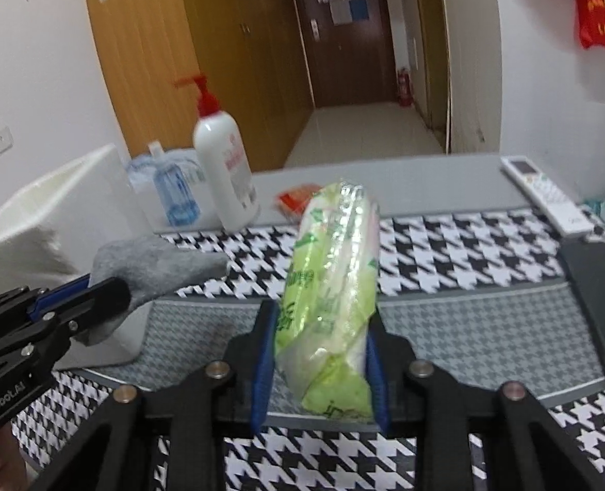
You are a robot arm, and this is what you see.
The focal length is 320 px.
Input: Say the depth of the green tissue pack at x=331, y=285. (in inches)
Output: 4.0
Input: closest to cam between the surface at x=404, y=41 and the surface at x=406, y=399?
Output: surface at x=406, y=399
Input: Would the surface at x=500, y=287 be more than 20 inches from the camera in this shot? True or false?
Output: false
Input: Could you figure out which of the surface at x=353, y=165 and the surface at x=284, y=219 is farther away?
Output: surface at x=353, y=165
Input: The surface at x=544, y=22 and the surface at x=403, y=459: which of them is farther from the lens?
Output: surface at x=544, y=22
